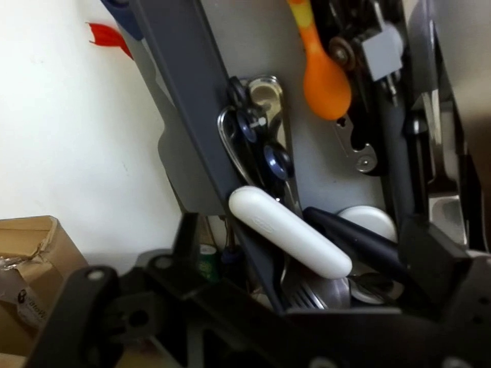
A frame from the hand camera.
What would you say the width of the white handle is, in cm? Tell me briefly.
roughly 2.5 centimeters
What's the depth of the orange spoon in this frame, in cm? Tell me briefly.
Depth: 20.6 centimeters.
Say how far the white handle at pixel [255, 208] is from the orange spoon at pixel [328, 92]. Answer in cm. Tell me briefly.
Around 8.8 centimeters, point to point.
